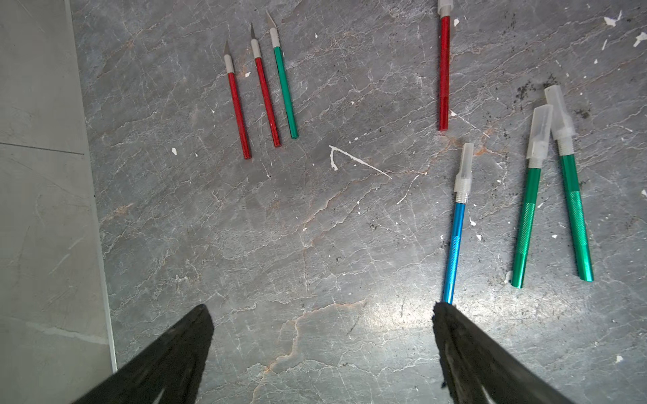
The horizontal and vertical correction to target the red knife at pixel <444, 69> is 10.8 cm right and 8.9 cm up.
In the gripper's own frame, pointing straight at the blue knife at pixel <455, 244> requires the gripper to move down.
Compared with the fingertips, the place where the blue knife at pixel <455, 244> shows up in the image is higher.
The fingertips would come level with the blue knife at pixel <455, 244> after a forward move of 9.6 cm.
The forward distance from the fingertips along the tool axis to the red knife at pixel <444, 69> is 16.5 cm.
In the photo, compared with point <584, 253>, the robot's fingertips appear lower.
